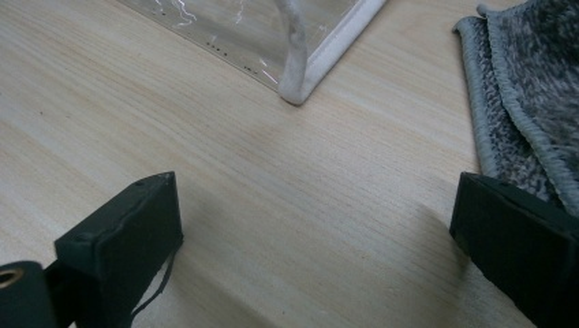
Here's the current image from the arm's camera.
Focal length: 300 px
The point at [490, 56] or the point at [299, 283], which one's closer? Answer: the point at [299, 283]
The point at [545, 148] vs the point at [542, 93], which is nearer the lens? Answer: the point at [545, 148]
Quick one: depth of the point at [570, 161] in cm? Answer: ~8.5 centimeters
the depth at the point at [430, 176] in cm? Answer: ~10.8 centimeters
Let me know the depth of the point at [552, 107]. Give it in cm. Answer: ~10.7 centimeters
